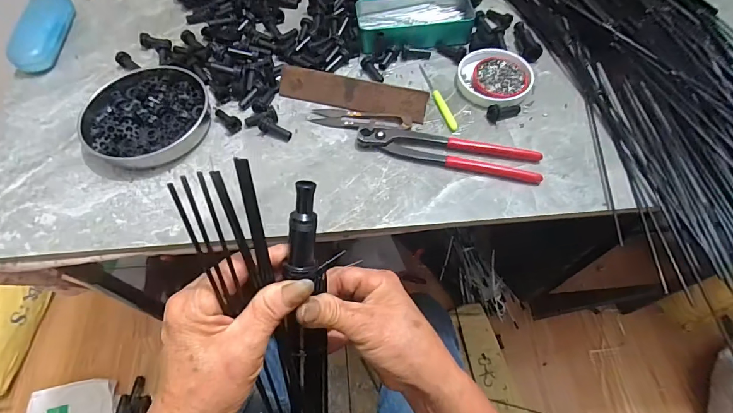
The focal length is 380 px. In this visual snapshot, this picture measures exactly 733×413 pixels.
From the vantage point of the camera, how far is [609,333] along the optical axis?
3.661 feet

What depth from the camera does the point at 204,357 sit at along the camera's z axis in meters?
0.219

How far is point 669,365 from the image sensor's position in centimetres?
108.7

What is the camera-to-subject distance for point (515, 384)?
3.339ft

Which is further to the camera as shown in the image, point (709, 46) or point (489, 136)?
point (709, 46)

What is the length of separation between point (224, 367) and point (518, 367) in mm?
1024

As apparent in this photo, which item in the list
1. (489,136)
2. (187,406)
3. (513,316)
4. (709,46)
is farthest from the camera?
(513,316)

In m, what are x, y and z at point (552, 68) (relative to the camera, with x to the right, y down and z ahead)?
(0.241, -0.179, 0.489)

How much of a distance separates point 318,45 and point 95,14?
0.367 m

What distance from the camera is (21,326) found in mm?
1053

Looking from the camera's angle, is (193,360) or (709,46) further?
(709,46)

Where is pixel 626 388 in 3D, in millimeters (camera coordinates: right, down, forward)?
(734, 511, 1064)

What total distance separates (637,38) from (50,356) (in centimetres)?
154.5

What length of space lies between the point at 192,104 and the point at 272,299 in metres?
0.307

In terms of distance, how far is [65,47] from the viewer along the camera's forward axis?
53.8 cm

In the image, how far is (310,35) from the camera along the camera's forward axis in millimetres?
519

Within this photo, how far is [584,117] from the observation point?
1.477 ft

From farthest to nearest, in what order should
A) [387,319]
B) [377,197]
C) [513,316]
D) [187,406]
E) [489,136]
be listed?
[513,316] > [489,136] > [377,197] > [387,319] > [187,406]

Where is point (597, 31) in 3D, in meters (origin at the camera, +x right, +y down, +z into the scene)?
(0.303, -0.230, 0.496)

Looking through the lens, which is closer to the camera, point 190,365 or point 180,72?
point 190,365

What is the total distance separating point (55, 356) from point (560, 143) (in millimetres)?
1402

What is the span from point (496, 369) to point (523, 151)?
81.6 cm

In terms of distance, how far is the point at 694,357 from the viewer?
1083mm
